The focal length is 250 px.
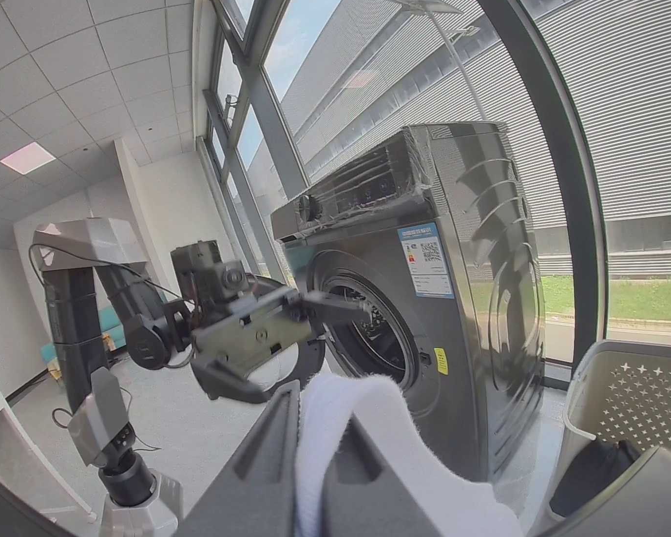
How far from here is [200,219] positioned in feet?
14.049

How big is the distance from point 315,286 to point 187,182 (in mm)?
4686

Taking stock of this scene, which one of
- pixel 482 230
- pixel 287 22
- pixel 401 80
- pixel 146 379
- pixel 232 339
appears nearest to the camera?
pixel 232 339

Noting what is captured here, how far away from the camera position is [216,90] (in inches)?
104.63

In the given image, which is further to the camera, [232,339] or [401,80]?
[401,80]

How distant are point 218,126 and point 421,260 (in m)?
3.562

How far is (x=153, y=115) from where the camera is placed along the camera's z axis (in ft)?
8.638

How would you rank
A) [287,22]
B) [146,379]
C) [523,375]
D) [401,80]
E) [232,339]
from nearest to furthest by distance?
1. [232,339]
2. [523,375]
3. [401,80]
4. [287,22]
5. [146,379]

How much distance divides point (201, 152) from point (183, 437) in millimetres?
4545

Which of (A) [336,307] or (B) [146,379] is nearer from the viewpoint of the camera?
(A) [336,307]

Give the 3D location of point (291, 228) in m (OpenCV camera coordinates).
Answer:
(-0.115, -0.105, 0.652)

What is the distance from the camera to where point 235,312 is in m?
0.222

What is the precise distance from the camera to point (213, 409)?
129.1 cm

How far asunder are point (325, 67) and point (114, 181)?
480.9 centimetres

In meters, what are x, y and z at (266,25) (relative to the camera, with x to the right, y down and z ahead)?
(-0.390, -1.503, 1.118)

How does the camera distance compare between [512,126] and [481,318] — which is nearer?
[481,318]

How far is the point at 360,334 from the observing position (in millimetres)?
780

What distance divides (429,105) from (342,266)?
2.152ft

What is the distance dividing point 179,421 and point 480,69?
212.9 centimetres

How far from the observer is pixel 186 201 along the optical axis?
4.154 metres

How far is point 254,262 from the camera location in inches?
173.09

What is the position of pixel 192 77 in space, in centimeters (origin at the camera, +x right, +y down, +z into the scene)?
(-169.5, -233.3, 227.5)

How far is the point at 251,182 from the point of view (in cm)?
301.1
